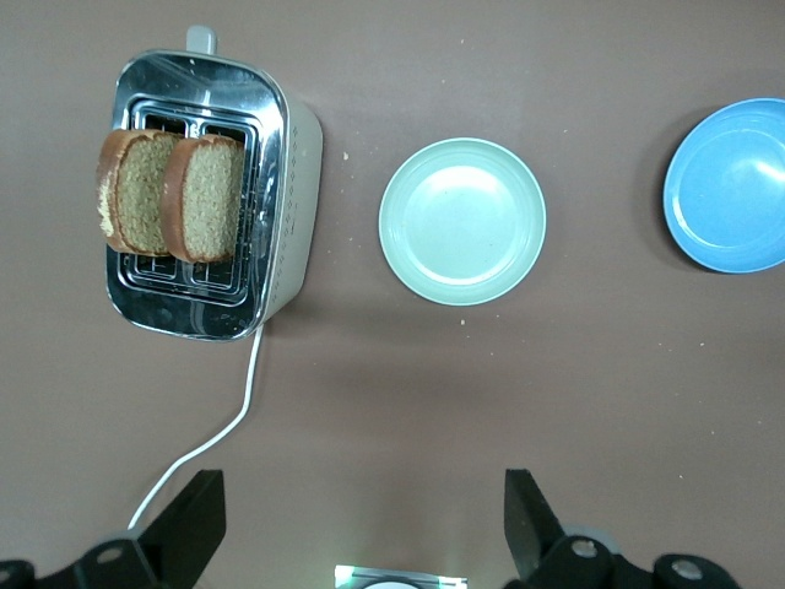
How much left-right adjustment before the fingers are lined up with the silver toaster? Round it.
9 centimetres to the left

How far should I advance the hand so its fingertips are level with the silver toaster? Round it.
28 centimetres

